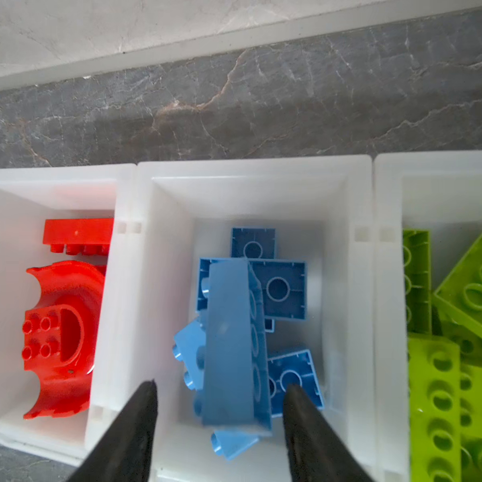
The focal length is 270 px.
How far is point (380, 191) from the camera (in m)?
0.119
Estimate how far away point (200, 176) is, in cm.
14.0
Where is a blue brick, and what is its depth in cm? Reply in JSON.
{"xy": [254, 243], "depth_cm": 18.3}
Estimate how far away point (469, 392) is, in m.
0.134
